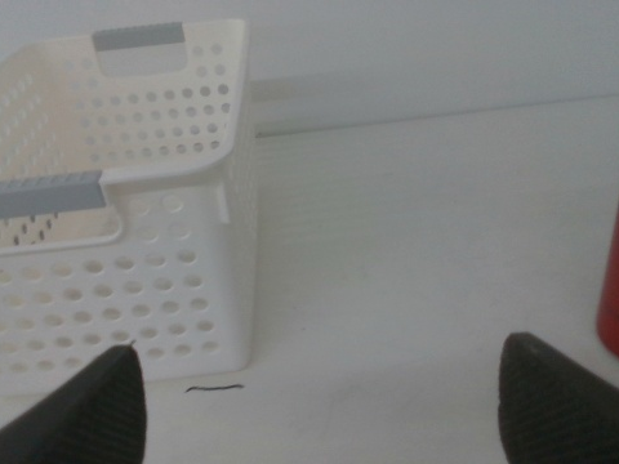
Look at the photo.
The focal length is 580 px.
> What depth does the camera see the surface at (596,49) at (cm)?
60.0 centimeters
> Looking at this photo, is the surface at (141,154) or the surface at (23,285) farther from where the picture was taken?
the surface at (141,154)
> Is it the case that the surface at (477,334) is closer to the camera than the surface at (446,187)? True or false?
true
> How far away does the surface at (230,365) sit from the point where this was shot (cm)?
33.7 centimeters
